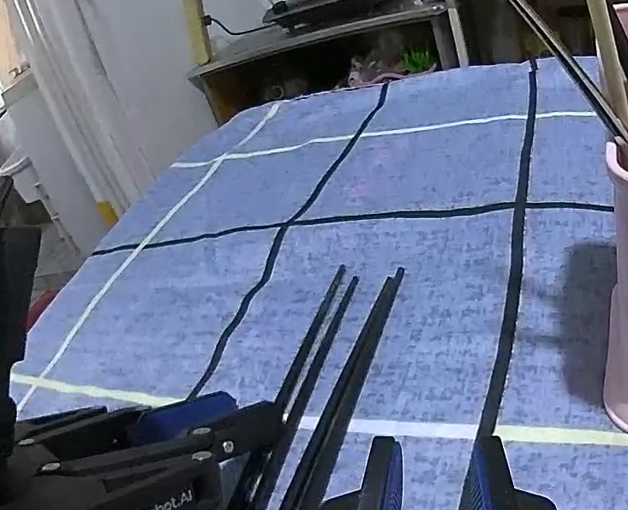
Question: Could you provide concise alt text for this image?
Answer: Black robotic gripper parts near dark chopsticks on a blue checked tablecloth, with a pink container at the right.

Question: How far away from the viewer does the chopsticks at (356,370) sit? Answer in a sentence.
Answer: The depth of the chopsticks at (356,370) is 25.1 cm.

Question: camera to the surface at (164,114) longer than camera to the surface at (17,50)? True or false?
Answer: False.

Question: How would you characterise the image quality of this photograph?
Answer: The image is adequately lit but somewhat soft and grainy, with limited fine detail in the background.

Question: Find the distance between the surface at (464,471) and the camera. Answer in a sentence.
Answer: The surface at (464,471) appears at a camera distance of 18.3 cm.

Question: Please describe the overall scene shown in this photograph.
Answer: The photograph shows a table covered with a blue cloth patterned with dark and pale lines, on which several thin dark sticks lie. Black robotic gripper parts appear along the lower edge, and a pink container holding further sticks stands at the right. A shelf or small table and pale hanging material are visible in the background.

